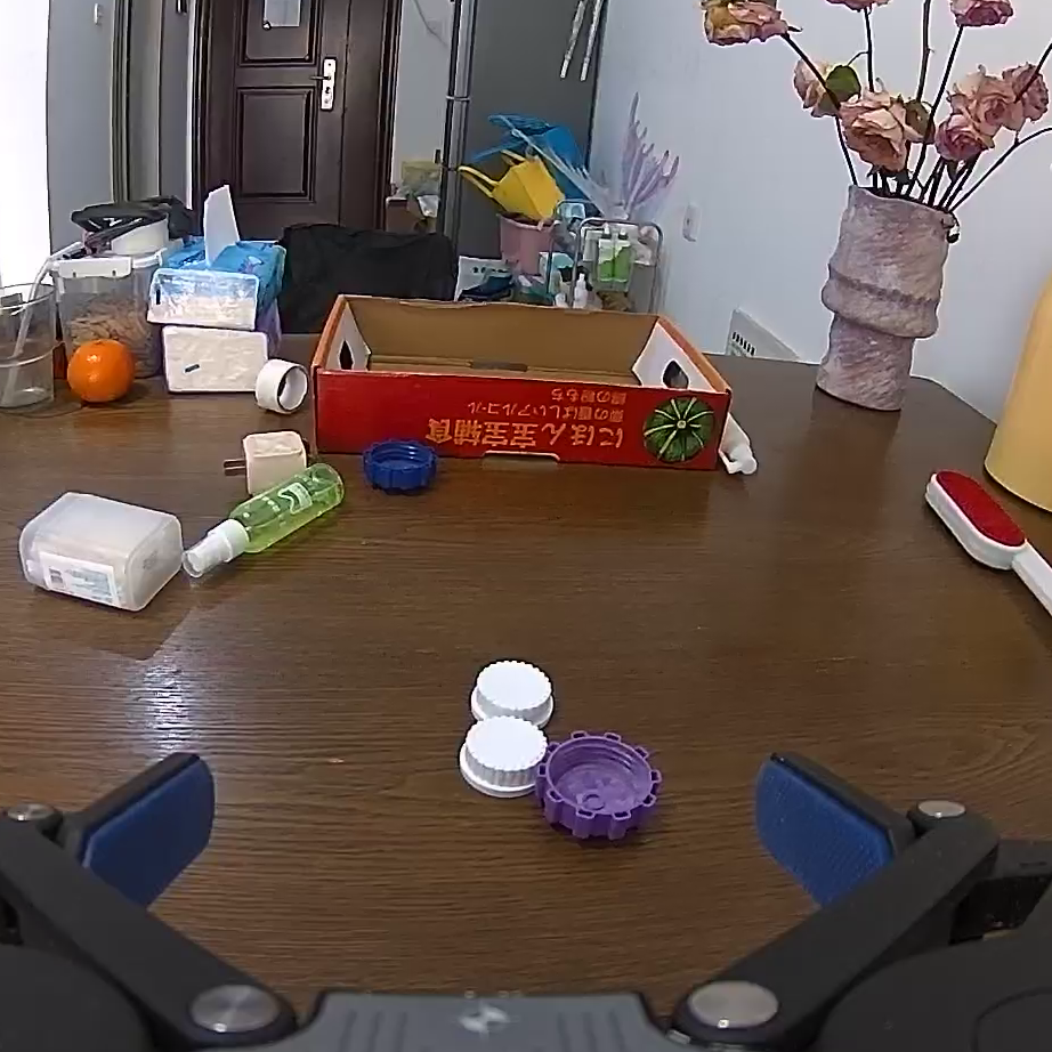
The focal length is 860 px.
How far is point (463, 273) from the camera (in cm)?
317.8
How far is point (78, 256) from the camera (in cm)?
72.7
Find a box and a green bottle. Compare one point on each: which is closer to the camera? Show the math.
Box: at (456, 378), depth ~ 62.6 cm
Green bottle: at (278, 512), depth ~ 52.2 cm
Depths: 52.2 < 62.6
Closer: green bottle
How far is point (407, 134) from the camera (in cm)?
448.1
